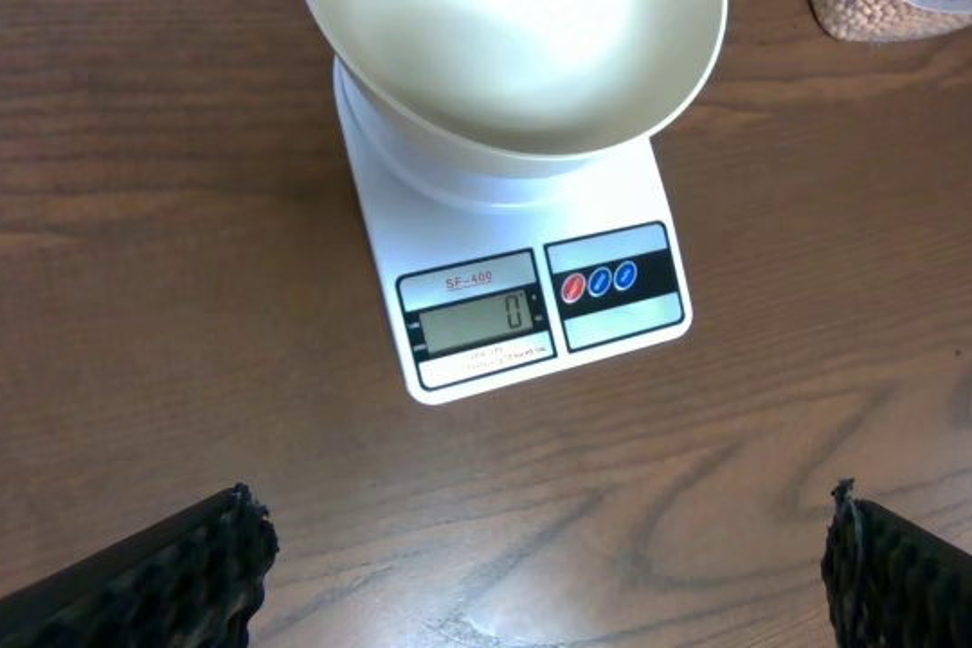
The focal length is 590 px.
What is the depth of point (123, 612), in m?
0.07
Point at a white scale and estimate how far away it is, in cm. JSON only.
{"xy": [535, 287], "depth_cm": 28.8}
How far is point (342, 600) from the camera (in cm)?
26.4
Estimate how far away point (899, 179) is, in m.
0.38
